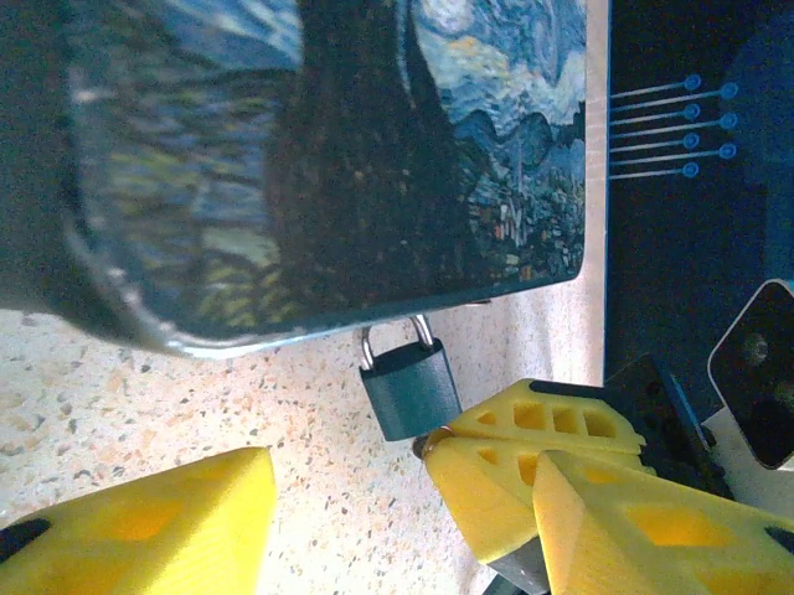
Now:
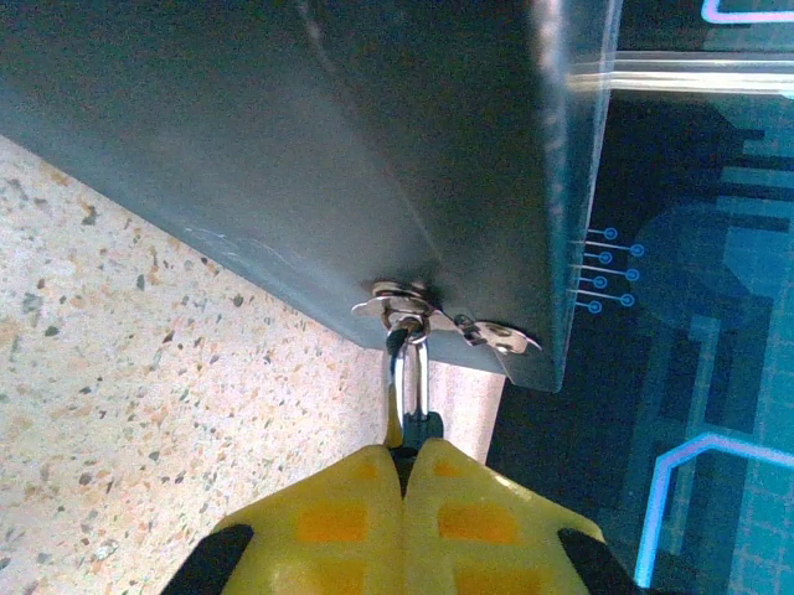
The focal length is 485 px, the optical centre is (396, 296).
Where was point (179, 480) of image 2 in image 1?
[280, 445]
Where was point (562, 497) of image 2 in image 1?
[695, 374]
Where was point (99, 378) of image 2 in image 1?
[191, 390]
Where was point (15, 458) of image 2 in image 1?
[154, 456]
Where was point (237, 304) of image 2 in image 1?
hidden
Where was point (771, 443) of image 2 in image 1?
out of view
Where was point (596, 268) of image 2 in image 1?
[683, 126]
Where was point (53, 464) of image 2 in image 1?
[181, 454]
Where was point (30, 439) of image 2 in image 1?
[159, 442]
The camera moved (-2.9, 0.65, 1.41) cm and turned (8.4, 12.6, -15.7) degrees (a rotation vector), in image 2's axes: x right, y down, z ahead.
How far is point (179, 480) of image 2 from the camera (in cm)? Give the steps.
In image 1: (280, 445)
Lens distortion: small
Without the rotation = (280, 445) rotated by (-8.4, -12.6, 15.7) degrees = (96, 485)
Disparity in x = 96 − 179 = -83 px
Pixels from centre = 96 − 396 = -300 px
Depth = (focal length × move right − pixels from centre × move ahead) / disparity = (485 × (-2.9) − (-300) × 1.41) / (-83) = (-1406.5 − (-423)) / (-83) = -983.5 / (-83) = 11.8 cm
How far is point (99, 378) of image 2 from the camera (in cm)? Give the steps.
In image 1: (191, 390)
Lens distortion: small
Without the rotation = (191, 390) rotated by (-8.4, -12.6, 15.7) degrees = (8, 398)
Disparity in x = 8 − 99 = -91 px
Pixels from centre = 8 − 396 = -388 px
Depth = (focal length × move right − pixels from centre × move ahead) / disparity = (485 × (-2.9) − (-388) × 1.41) / (-91) = (-1406.5 − (-547.08)) / (-91) = -859.42 / (-91) = 9.4 cm
